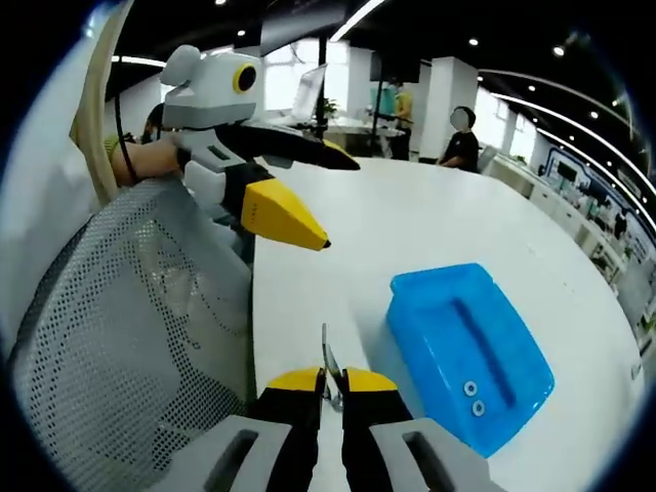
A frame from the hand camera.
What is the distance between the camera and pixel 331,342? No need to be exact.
about 19 cm
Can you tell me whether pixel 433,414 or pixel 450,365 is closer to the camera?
pixel 433,414
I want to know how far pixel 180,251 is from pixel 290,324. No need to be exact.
about 12 cm
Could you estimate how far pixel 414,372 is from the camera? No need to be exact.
about 15 cm
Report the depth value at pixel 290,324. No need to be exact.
about 20 cm
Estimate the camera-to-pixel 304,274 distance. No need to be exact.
about 25 cm
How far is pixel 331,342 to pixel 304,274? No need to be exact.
about 9 cm
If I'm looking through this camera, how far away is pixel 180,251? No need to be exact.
about 16 cm
